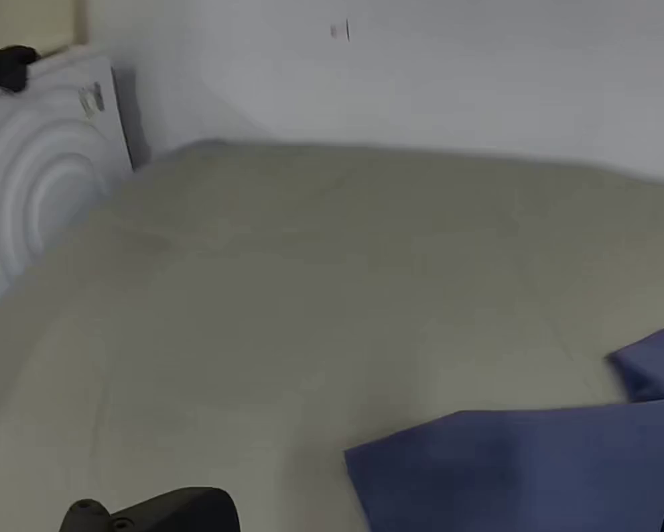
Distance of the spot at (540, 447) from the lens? 210 mm
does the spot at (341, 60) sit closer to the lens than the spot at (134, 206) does No
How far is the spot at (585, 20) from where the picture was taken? 610 mm
